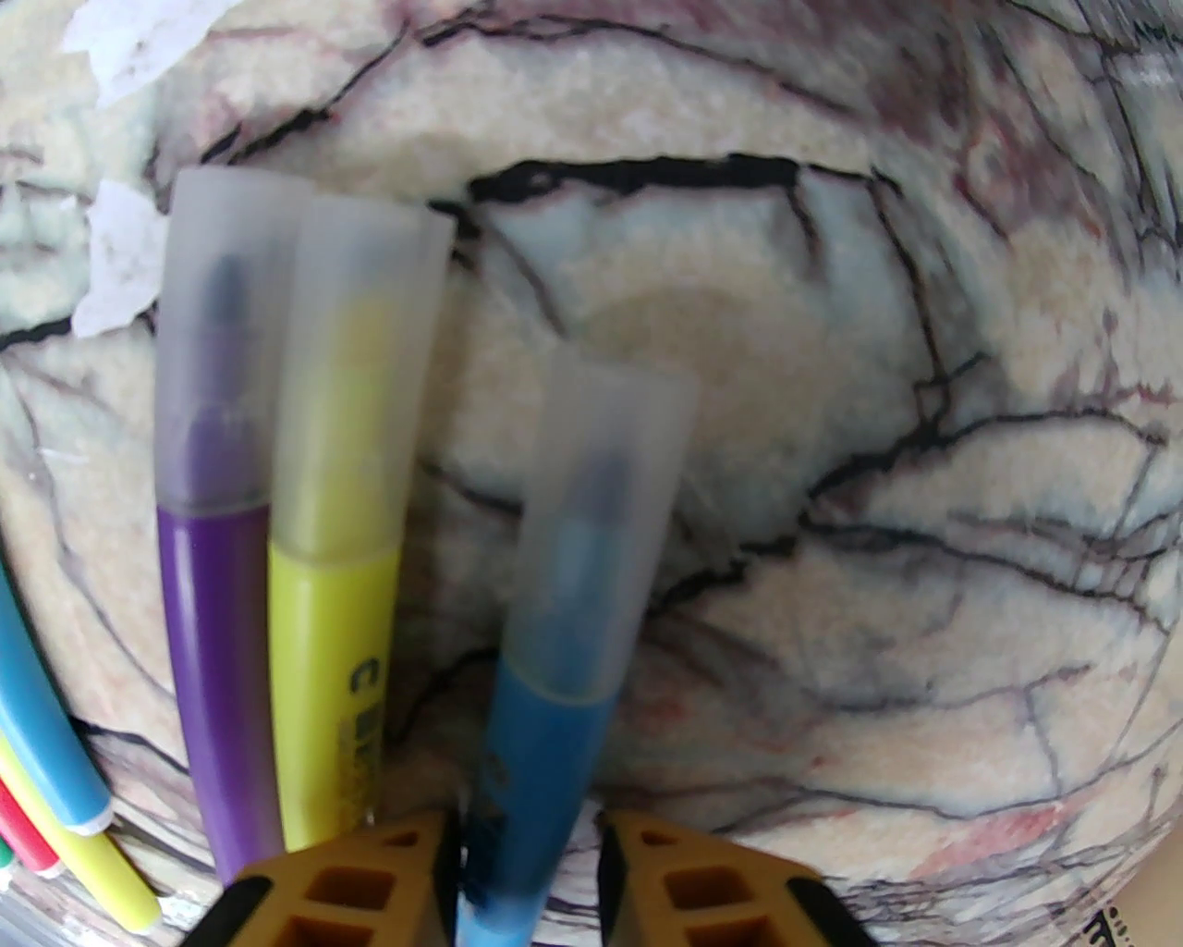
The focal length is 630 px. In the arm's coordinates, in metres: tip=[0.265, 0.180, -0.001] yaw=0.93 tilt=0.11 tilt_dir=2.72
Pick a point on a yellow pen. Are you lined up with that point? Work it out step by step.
Yellow pen: pixel (332, 666)
Where the gripper would land: (546, 787)
Error right in the picture ≈ -0.023 m
Error up in the picture ≈ 0.036 m
Picture right, in the arm's axes = (cos(yaw), sin(yaw)) = (cos(0.93), sin(0.93)) = (0.598, 0.802)
Picture up, in the arm's axes = (-sin(yaw), cos(yaw)) = (-0.802, 0.598)
Move = error right * picture right + error up * picture up = -0.023 * (0.598, 0.802) + 0.036 * (-0.802, 0.598) = (-0.043, 0.003) m
Goal = tip + move = (0.265, 0.180) + (-0.043, 0.003) = (0.222, 0.183) m
Length of the move = sqrt((-0.043)^2 + 0.003^2) = 0.043 m
Lined up (within 0.02 m)? 0.043 >= 0.02, so no
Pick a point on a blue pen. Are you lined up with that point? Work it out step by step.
Blue pen: pixel (542, 731)
Where the gripper would land: (546, 787)
Error right in the picture ≈ -0.001 m
Error up in the picture ≈ 0.028 m
Picture right, in the arm's axes = (cos(yaw), sin(yaw)) = (cos(0.93), sin(0.93)) = (0.598, 0.802)
Picture up, in the arm's axes = (-sin(yaw), cos(yaw)) = (-0.802, 0.598)
Move = error right * picture right + error up * picture up = -0.001 * (0.598, 0.802) + 0.028 * (-0.802, 0.598) = (-0.023, 0.016) m
Goal = tip + move = (0.265, 0.180) + (-0.023, 0.016) = (0.242, 0.196) m
Length of the move = sqrt((-0.023)^2 + 0.016^2) = 0.028 m
Lined up (within 0.02 m)? 0.028 >= 0.02, so no
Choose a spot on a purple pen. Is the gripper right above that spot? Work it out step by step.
Purple pen: pixel (217, 683)
Where the gripper would land: (546, 787)
Error right in the picture ≈ -0.040 m
Error up in the picture ≈ 0.032 m
Picture right, in the arm's axes = (cos(yaw), sin(yaw)) = (cos(0.93), sin(0.93)) = (0.598, 0.802)
Picture up, in the arm's axes = (-sin(yaw), cos(yaw)) = (-0.802, 0.598)
Move = error right * picture right + error up * picture up = -0.040 * (0.598, 0.802) + 0.032 * (-0.802, 0.598) = (-0.050, -0.013) m
Goal = tip + move = (0.265, 0.180) + (-0.050, -0.013) = (0.215, 0.167) m
Length of the move = sqrt((-0.050)^2 + (-0.013)^2) = 0.052 m
Lined up (within 0.02 m)? 0.052 >= 0.02, so no
